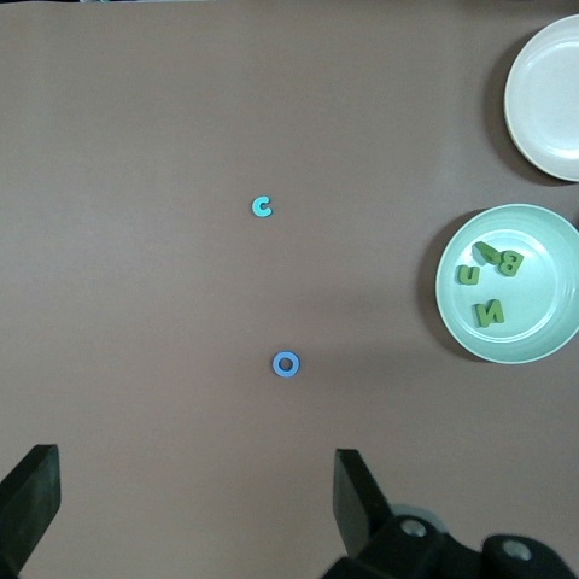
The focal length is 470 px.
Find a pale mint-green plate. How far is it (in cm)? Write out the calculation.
Location: (545, 300)
Opposite edges: (458, 341), (572, 227)
Apparent span = √((572 − 458)² + (341 − 227)²) = 161 px
Physical span ≈ 19.7 cm
Distance from the camera = focal length × physical span ÷ apparent span = 470 × 19.7 ÷ 161 = 57.5 cm
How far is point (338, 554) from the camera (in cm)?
61.7
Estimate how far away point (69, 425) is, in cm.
60.6
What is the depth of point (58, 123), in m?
0.584
